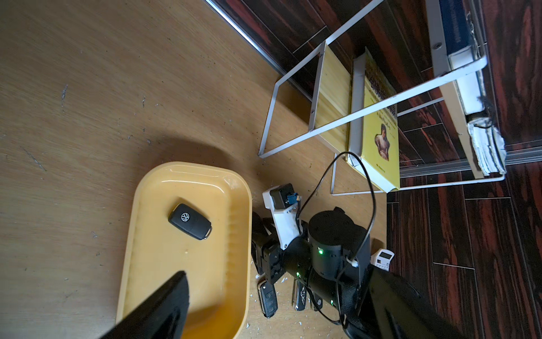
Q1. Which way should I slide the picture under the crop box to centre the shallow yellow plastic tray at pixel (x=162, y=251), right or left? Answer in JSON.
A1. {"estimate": "right"}

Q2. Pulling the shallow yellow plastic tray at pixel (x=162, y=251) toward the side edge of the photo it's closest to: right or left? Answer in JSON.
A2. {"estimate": "left"}

